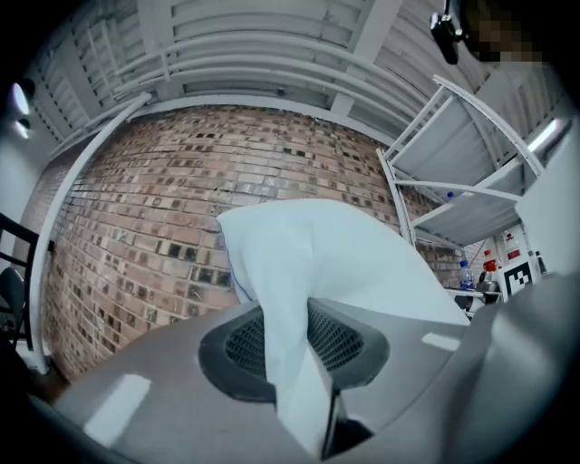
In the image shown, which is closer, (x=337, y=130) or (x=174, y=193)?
(x=174, y=193)

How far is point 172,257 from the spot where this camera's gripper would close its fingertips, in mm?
512

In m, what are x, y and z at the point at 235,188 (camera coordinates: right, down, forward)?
(-0.231, -0.183, 0.538)

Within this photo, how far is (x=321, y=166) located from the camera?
0.68m

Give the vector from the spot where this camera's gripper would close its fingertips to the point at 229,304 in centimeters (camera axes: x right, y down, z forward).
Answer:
(-19.8, 17.9, 27.1)

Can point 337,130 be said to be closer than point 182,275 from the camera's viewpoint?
No

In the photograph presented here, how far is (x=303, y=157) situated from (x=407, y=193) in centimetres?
77.2

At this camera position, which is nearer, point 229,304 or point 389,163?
point 229,304

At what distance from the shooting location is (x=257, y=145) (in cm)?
65.9

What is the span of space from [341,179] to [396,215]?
37.9 centimetres

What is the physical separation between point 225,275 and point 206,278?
0.07m

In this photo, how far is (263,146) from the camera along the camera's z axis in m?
0.66

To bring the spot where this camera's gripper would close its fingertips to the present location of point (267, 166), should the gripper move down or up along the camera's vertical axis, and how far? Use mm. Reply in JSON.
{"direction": "up", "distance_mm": 366}

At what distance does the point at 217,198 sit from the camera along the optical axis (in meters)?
0.51

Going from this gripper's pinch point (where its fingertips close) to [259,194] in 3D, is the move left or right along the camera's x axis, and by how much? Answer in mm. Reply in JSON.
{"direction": "left", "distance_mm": 134}

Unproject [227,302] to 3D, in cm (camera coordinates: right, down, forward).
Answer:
(-19.9, 22.4, 38.2)

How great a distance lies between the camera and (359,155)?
2.613 feet

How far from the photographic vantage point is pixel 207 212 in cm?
47.9

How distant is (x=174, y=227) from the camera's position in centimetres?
43.3

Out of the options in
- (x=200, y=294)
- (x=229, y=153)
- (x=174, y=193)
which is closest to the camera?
(x=200, y=294)

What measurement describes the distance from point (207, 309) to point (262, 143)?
805 millimetres

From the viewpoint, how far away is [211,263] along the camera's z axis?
1.368 ft

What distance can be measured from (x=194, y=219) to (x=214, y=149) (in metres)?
0.41

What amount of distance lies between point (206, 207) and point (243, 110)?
2.882ft

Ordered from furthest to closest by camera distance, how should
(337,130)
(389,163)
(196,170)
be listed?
1. (337,130)
2. (389,163)
3. (196,170)

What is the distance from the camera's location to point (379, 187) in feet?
2.34

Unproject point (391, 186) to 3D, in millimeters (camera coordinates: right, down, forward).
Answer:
(544, -245, 620)
